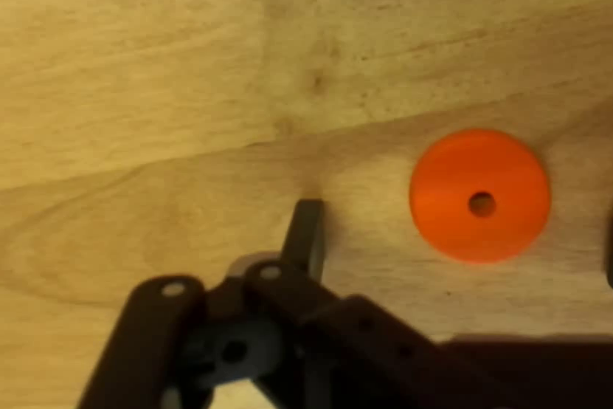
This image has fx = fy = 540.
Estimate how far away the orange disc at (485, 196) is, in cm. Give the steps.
Physical size: about 3.6 cm
Edges: (409, 196), (551, 196)
Size in pixels = 551 - 409 = 142 px
Depth = focal length * physical size / size in pixels = 540 * 3.6 / 142 = 13.7 cm
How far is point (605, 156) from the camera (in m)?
0.145
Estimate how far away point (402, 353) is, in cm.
8.4
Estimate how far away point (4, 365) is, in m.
0.179
